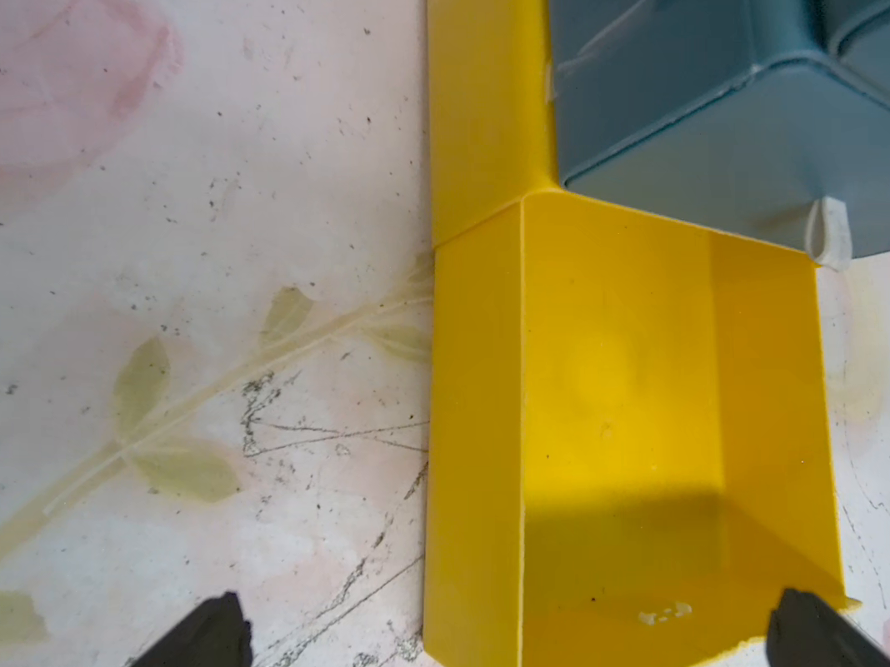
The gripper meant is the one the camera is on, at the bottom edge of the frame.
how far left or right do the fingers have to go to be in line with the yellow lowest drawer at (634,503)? Right by 5.9 cm
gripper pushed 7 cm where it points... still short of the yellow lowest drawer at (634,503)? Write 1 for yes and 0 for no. 1
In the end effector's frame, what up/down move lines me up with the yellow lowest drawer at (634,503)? Down by 10.8 cm
